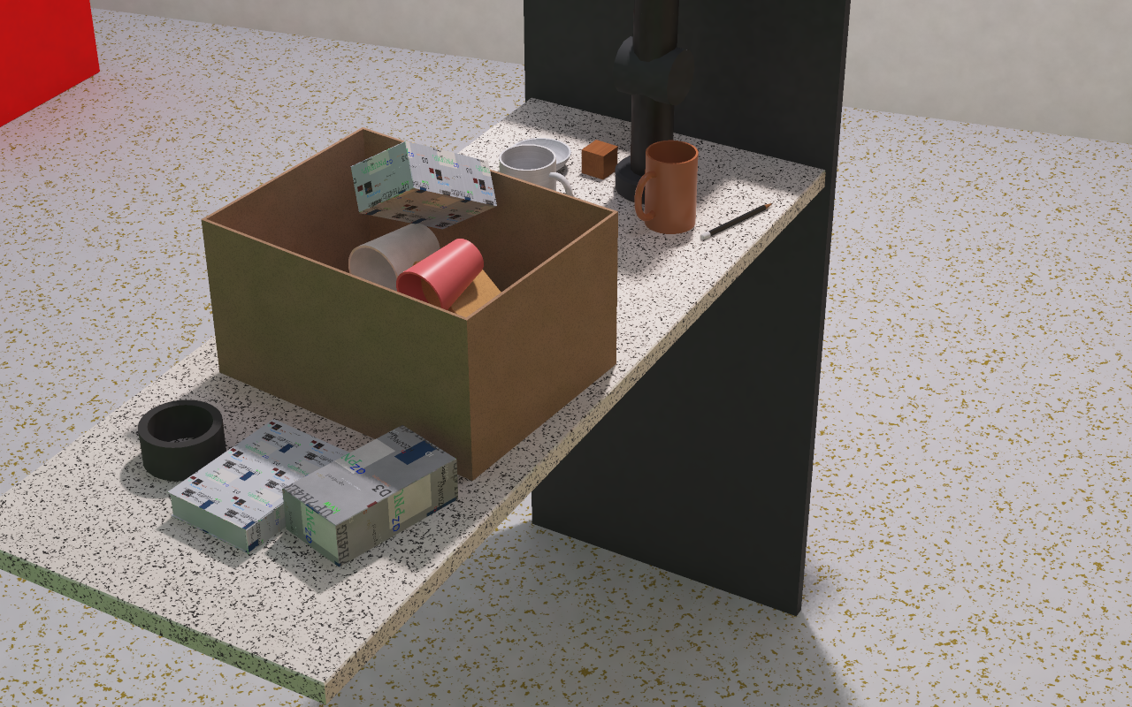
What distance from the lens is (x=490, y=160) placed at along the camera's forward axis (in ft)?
9.650

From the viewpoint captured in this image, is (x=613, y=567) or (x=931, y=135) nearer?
(x=613, y=567)

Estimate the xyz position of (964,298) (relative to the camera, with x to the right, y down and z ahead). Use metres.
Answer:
(0.869, -0.120, 4.261)

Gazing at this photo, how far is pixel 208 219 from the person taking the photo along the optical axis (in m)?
2.344

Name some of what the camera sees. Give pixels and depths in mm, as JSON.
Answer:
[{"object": "mug", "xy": [669, 187], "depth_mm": 2711}, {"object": "cup", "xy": [443, 272], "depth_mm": 2275}]

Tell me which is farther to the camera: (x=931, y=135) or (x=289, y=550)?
(x=931, y=135)

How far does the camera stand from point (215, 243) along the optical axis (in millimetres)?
2345

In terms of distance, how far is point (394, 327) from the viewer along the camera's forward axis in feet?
7.293

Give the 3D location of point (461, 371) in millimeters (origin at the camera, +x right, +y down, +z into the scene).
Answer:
(-117, 20, 2191)

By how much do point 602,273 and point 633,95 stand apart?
48.5 cm

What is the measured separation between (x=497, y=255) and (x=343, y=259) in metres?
0.227

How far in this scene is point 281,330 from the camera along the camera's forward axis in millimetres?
2347

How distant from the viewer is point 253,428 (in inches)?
92.81

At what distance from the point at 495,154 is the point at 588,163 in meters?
0.157

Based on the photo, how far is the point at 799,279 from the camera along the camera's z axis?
303.2cm

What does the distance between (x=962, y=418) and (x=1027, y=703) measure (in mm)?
815

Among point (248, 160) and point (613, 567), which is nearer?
point (613, 567)

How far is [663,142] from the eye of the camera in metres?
2.748
